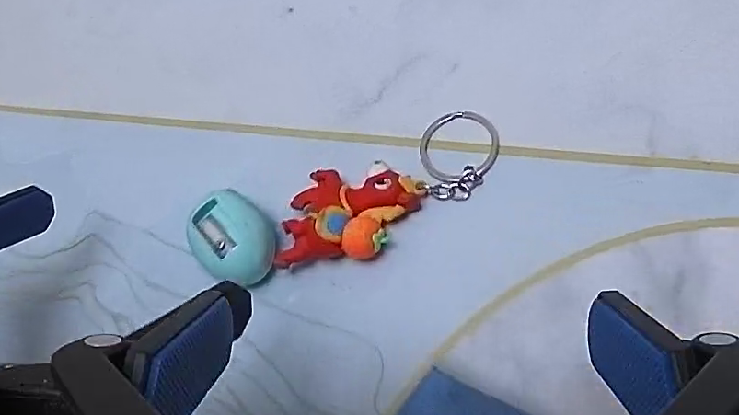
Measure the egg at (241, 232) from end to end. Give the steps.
True span: about 3.1 cm
Edge pixels: (205, 270), (262, 211)
Span in the image = sqrt((262 - 205)^2 + (270 - 211)^2) = 82 px
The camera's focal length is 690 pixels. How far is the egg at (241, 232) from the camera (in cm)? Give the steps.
Depth = focal length * true span / span in the image = 690 * 3.1 / 82 = 26.1 cm
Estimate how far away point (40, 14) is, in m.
0.374
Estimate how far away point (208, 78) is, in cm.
31.0
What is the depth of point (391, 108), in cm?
27.6
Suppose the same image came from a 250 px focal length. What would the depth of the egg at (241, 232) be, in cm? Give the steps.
Depth = focal length * true span / span in the image = 250 * 3.1 / 82 = 9.5 cm
